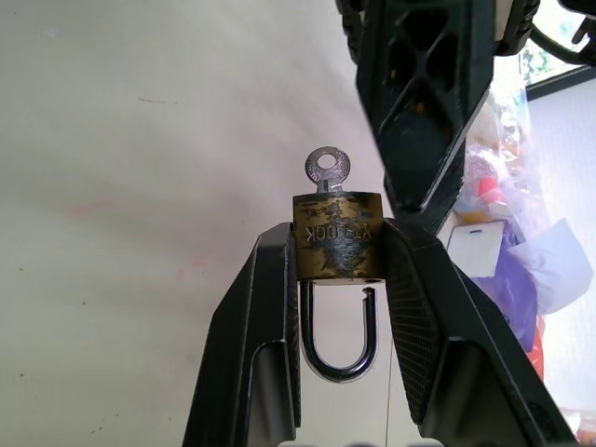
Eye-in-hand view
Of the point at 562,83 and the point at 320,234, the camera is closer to the point at 320,234.
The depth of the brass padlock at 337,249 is 9.3 cm.
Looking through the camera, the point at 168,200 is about 17.2 cm away.
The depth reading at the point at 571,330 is 59.2 cm.
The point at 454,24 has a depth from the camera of 7.5 cm.
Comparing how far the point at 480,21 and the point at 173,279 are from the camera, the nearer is the point at 480,21.
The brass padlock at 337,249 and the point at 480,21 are 5.8 cm apart.
